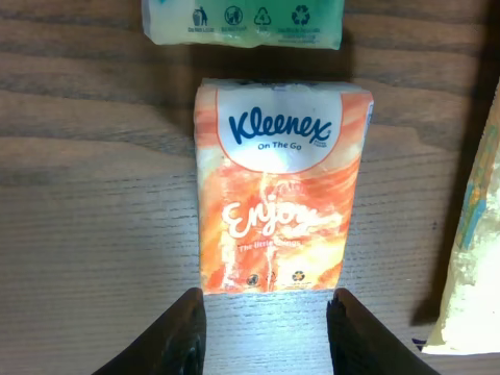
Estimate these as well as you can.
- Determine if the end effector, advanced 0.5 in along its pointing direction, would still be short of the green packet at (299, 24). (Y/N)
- Y
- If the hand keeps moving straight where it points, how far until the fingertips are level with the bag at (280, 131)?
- 2.6 cm
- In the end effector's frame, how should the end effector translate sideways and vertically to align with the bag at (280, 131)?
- 0.6 cm to the right / 4.3 cm up
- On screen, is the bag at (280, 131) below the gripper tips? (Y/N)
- N
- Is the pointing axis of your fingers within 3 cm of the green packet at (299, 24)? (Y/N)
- N
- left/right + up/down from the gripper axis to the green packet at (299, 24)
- 1.0 cm to the right / 7.2 cm up
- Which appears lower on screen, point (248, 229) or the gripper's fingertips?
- the gripper's fingertips
